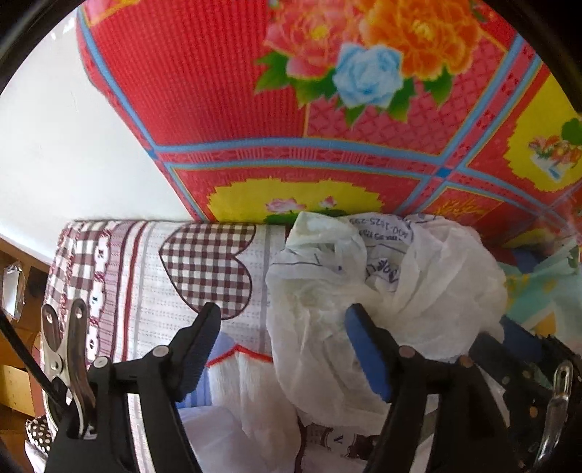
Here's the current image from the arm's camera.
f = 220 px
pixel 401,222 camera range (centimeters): 12.4
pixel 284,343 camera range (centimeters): 11.2
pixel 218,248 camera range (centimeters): 13.9
